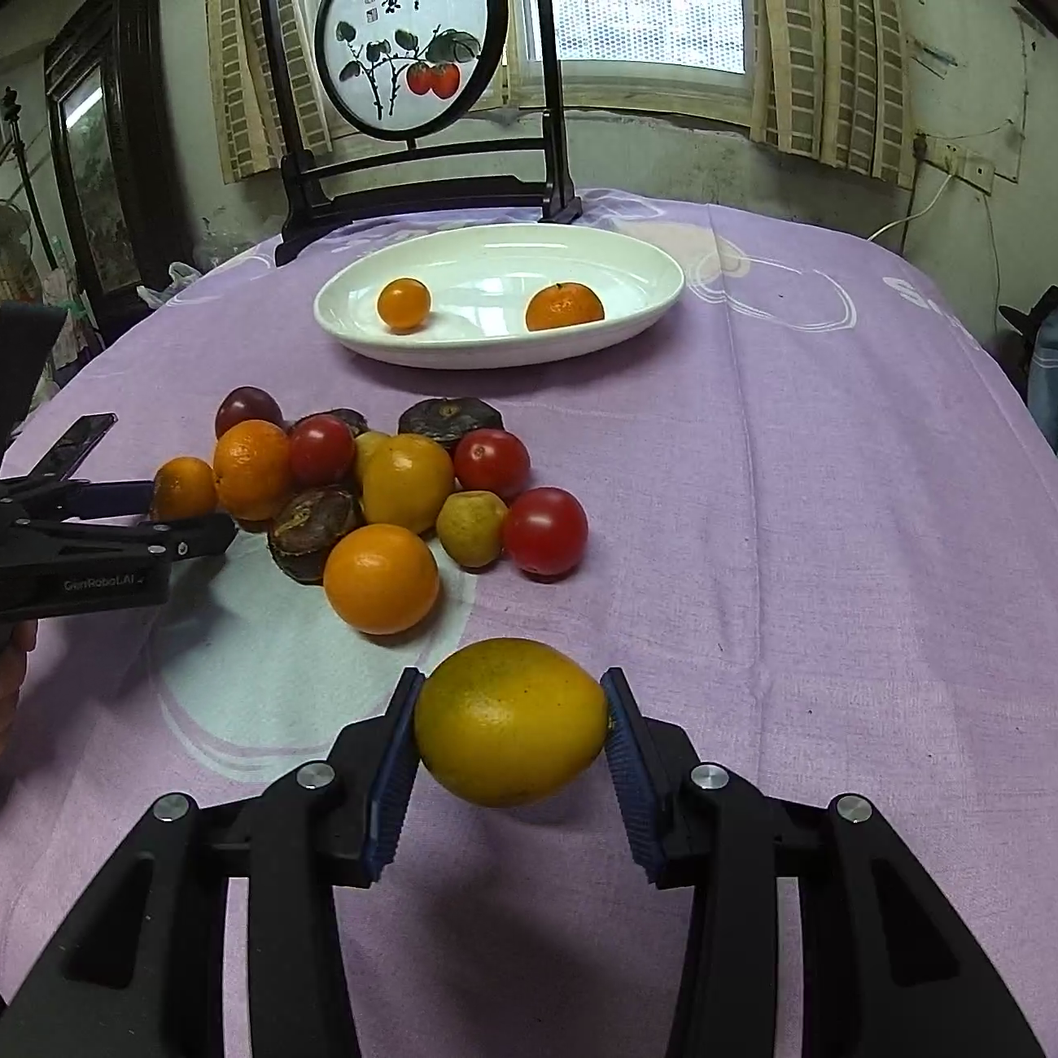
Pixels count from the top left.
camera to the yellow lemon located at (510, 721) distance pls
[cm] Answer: 9.0 cm
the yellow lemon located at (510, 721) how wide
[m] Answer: 0.036 m
